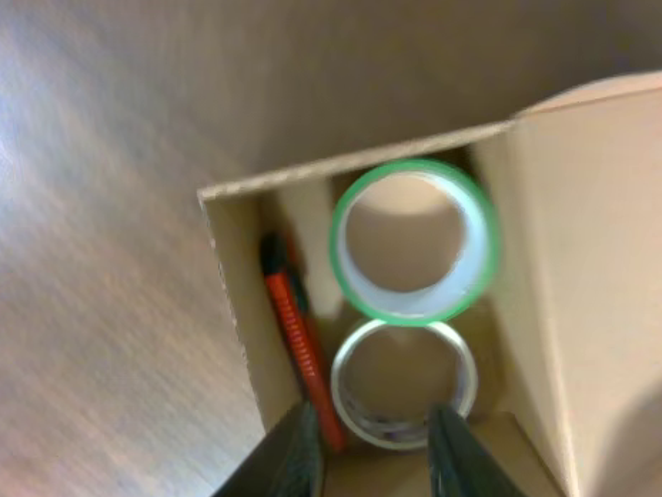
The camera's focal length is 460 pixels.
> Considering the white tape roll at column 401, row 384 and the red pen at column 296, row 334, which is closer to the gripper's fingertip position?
red pen
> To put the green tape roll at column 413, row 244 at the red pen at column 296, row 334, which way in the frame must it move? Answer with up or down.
down
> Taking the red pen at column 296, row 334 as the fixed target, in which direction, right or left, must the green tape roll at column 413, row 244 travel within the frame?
left
